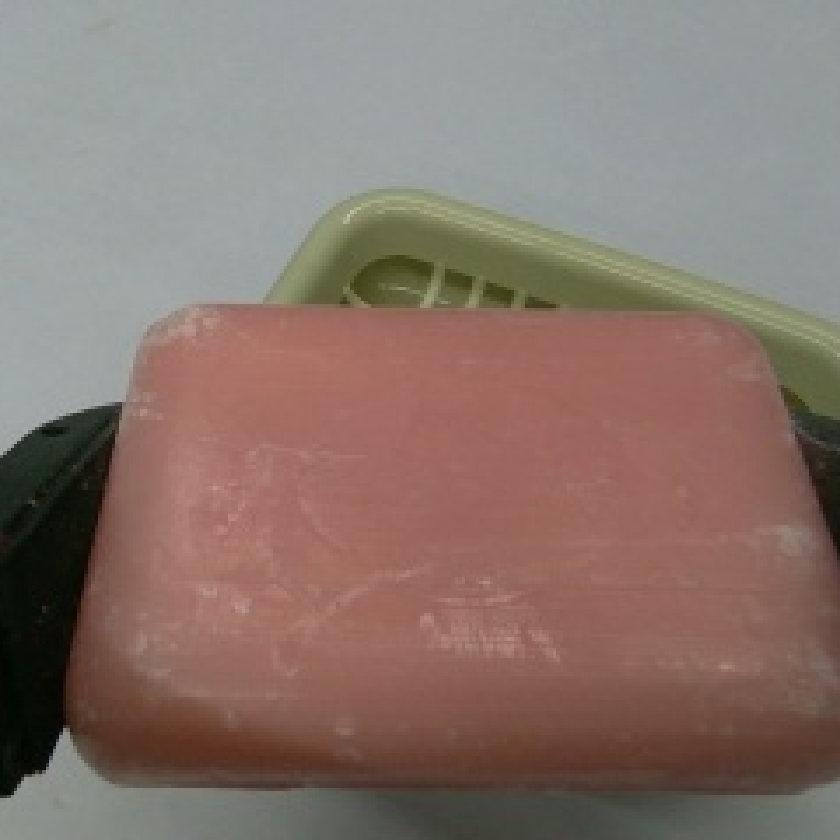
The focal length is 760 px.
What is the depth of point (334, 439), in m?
0.079
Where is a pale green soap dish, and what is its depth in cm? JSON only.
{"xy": [404, 250], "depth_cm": 17.4}
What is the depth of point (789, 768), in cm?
6.6
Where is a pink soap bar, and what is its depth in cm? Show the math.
Position in the image: (467, 568)
Opposite edges: (97, 545), (832, 552)
Apparent size = sqrt((832 - 97)**2 + (552 - 545)**2) = 735 px
Real size ~ 7.2 cm
Depth = focal length * real size / apparent size = 760 * 7.2 / 735 = 7.4 cm
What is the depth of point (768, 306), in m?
0.151
